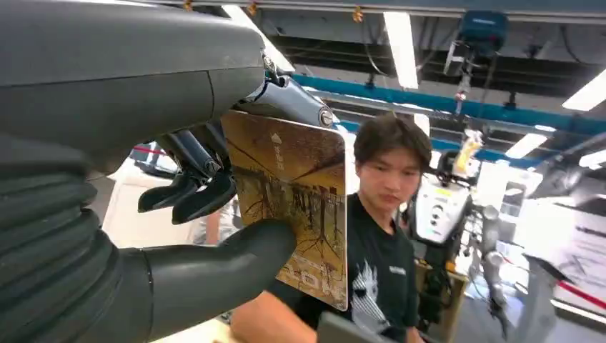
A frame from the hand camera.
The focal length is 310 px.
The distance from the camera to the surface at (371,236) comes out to 70.7 centimetres.
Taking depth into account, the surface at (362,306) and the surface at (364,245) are 12.8 centimetres apart.
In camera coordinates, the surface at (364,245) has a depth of 68.6 centimetres.
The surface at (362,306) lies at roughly 64.2 centimetres from the camera.
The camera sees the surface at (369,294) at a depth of 65.3 centimetres.
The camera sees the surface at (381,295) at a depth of 66.9 centimetres.
